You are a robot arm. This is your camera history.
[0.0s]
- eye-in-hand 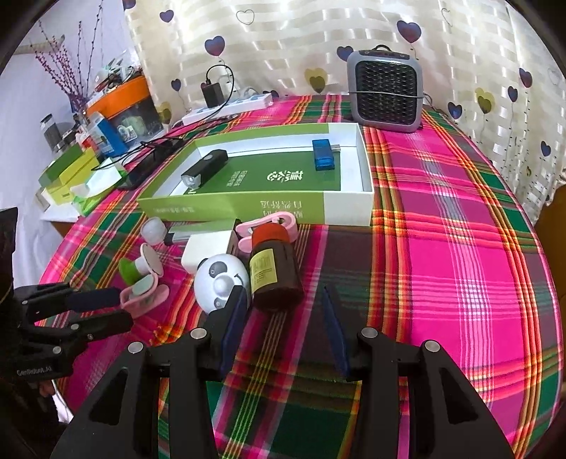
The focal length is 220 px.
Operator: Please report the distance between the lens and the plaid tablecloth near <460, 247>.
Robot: Around 5.3 inches
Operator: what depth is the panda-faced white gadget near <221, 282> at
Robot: Around 5.1 inches
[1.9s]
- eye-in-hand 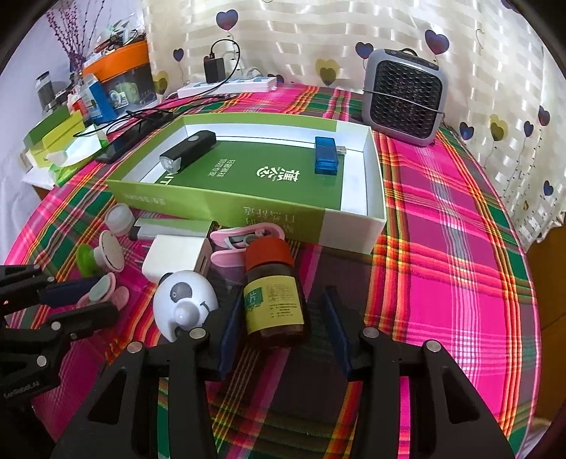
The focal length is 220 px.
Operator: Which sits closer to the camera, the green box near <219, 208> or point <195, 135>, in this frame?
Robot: The green box near <219, 208>
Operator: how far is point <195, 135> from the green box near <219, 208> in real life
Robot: Around 5.2 inches
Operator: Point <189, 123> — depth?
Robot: Around 9.7 inches
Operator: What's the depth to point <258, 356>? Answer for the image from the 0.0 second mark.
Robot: Around 4.6 inches
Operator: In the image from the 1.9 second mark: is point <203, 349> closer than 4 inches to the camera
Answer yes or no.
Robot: Yes
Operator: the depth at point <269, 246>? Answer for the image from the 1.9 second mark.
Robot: Around 4.6 inches
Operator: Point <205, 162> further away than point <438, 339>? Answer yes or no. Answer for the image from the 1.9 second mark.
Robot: Yes
